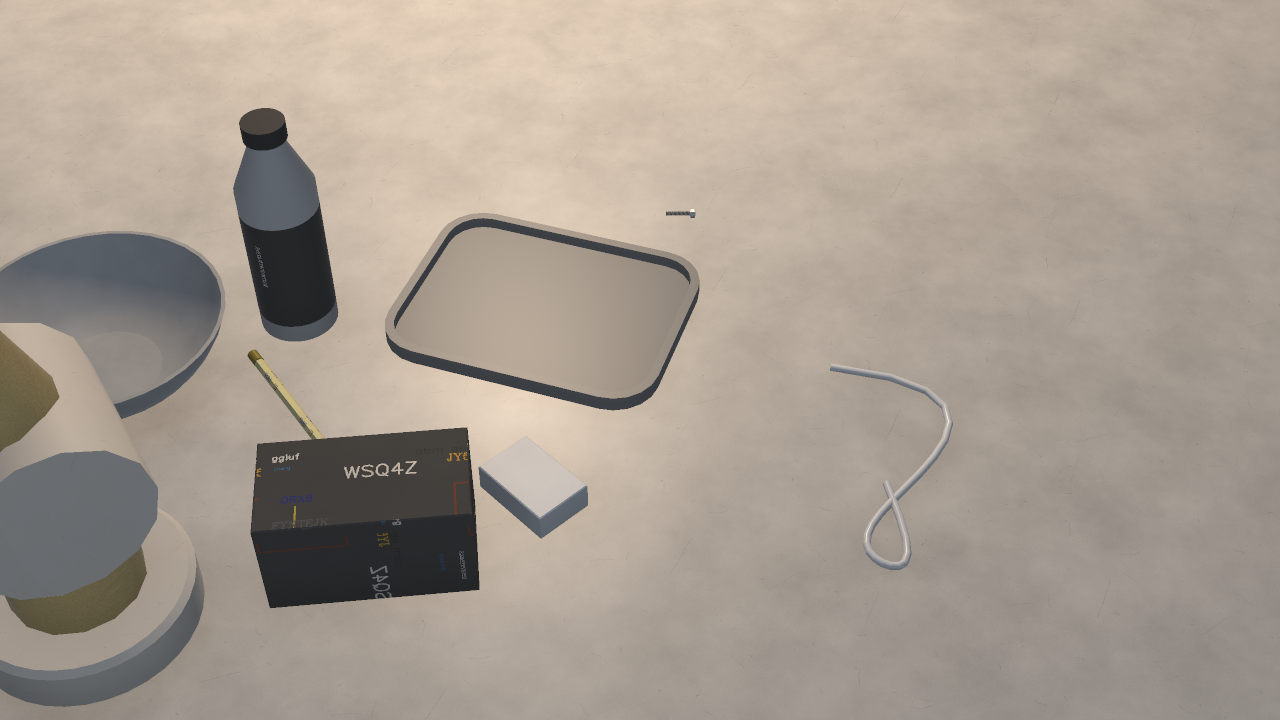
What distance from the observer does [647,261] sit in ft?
3.99

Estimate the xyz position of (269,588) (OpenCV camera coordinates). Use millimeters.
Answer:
(-227, 140, 970)

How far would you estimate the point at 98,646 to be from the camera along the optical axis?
92.2 centimetres

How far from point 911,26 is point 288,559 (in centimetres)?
80.5

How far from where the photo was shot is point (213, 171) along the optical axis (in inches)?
51.04

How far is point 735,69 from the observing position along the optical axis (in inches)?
55.35

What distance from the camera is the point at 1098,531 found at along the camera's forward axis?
1.03m

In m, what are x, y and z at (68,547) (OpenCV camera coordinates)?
(-0.309, 0.101, 0.857)

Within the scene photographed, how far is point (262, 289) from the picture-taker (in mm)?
1126

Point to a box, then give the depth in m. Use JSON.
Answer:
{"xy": [365, 517], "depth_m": 0.941}

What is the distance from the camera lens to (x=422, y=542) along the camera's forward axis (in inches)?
37.65

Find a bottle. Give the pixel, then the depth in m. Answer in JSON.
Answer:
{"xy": [283, 232], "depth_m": 1.083}

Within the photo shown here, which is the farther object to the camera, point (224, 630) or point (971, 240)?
point (971, 240)

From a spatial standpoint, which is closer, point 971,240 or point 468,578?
point 468,578

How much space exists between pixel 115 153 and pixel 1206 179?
89.9 centimetres

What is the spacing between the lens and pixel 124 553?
0.88m

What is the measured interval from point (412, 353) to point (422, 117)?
299 mm

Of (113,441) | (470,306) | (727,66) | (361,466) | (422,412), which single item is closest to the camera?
(113,441)

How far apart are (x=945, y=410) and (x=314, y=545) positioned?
443 millimetres
